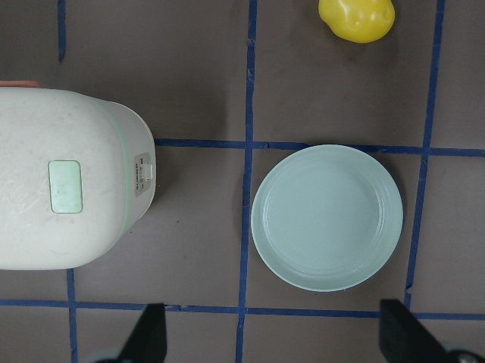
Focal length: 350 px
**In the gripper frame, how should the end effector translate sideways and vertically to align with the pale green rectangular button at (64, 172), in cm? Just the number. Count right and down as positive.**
[-16.2, -5.4]

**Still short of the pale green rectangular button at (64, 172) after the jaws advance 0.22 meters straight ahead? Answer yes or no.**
No.

